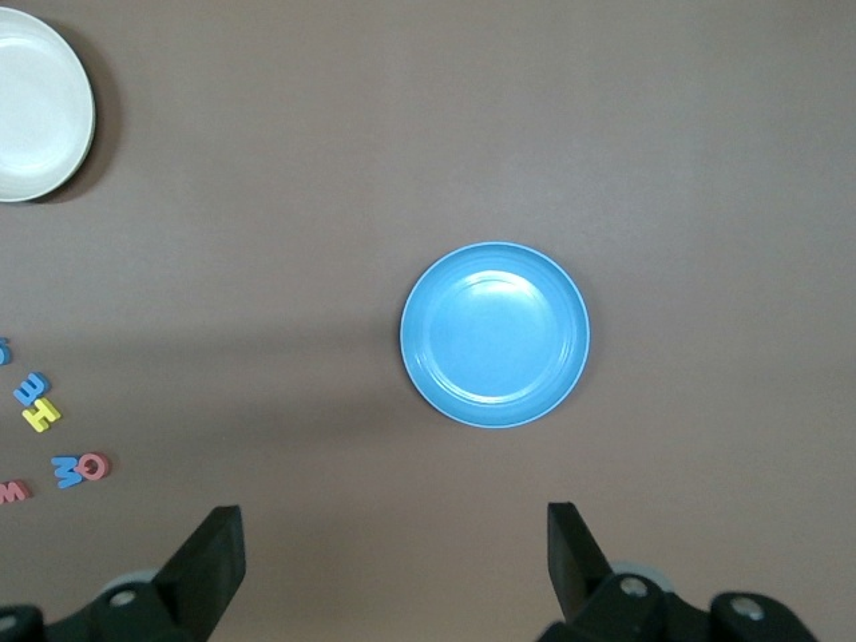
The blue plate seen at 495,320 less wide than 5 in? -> no
